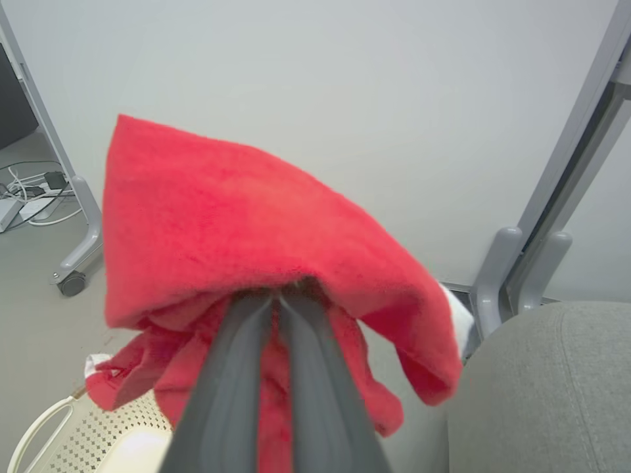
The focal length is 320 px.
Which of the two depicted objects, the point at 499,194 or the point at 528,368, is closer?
the point at 528,368

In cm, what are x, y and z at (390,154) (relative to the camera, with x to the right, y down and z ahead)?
(12.6, -14.1, 56.5)

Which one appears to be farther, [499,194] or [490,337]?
[499,194]

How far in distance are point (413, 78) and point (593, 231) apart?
41.3 cm

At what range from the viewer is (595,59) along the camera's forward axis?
434 mm

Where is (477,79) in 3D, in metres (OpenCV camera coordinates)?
(0.228, -0.223, 0.473)

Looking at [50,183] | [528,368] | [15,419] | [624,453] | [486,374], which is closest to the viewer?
[624,453]

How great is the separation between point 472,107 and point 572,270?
0.386m

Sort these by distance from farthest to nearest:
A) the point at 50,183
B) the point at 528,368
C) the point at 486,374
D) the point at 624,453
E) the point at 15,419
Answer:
the point at 50,183 → the point at 15,419 → the point at 486,374 → the point at 528,368 → the point at 624,453

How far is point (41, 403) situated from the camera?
54.9cm

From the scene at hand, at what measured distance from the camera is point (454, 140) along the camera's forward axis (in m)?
0.532

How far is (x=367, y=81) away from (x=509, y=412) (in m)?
0.455

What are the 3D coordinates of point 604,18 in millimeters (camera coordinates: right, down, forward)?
(355, -268, 406)

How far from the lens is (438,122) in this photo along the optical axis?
51.9 cm

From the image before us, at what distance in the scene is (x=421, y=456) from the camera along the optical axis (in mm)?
535

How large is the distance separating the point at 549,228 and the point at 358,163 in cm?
35.4

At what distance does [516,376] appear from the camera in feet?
1.086

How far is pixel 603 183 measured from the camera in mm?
532

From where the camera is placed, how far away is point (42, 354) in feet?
2.046

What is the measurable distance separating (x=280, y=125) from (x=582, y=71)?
43.5 cm

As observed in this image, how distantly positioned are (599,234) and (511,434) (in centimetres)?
45.7

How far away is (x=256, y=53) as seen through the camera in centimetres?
49.8

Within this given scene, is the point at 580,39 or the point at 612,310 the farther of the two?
the point at 580,39
